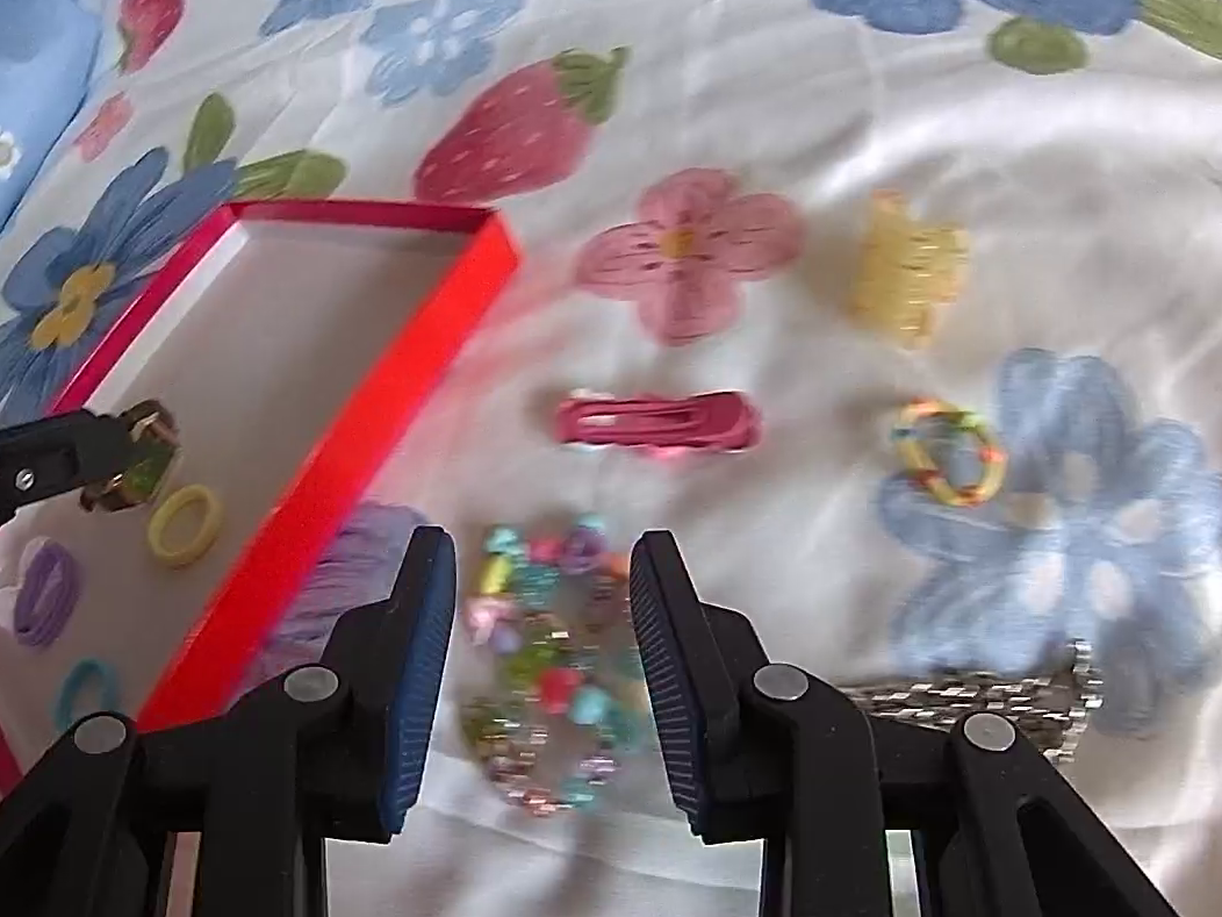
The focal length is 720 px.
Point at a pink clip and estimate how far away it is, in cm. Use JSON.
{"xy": [707, 424], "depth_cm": 19.8}
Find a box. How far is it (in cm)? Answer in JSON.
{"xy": [295, 335], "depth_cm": 31.0}
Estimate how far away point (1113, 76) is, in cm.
21.3
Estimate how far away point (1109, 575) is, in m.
0.131
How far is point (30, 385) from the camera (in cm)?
39.2
